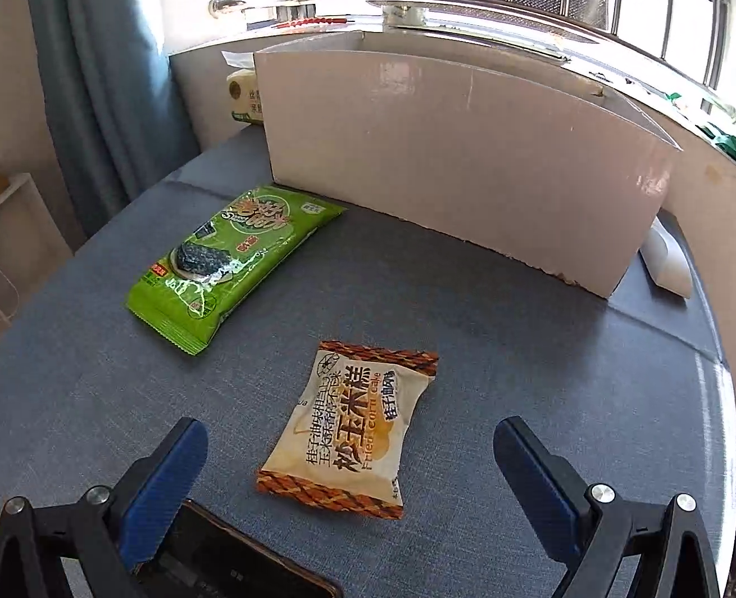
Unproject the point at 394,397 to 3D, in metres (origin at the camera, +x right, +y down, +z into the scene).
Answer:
(0.011, 0.039, 0.134)

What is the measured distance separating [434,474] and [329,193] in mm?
213

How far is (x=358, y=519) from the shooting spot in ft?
0.383

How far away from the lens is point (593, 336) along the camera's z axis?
17.9cm

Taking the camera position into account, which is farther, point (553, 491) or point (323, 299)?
point (323, 299)

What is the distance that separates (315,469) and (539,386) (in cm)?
11.7

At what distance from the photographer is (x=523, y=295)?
0.199m

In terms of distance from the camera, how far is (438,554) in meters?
0.107

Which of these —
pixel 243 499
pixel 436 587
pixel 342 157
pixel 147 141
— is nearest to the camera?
pixel 436 587

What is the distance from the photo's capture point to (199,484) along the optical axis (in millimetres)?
121

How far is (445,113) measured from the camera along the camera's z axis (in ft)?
0.575

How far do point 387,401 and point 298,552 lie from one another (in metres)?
0.072

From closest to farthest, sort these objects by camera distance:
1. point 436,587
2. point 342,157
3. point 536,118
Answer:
point 436,587 < point 536,118 < point 342,157

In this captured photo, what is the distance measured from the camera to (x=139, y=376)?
0.155 meters

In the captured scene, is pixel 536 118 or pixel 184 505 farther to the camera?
pixel 536 118

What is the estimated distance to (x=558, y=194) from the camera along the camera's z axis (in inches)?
6.85

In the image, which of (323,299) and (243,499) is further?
(323,299)

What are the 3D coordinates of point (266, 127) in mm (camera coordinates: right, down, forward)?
(-78, -137, 243)

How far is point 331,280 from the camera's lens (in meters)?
0.203

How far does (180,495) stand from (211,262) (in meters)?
0.148

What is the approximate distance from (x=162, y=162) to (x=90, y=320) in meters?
0.490

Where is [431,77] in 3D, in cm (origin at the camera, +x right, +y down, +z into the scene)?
(3.7, -12.4, 16.3)

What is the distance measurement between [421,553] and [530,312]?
0.144 m
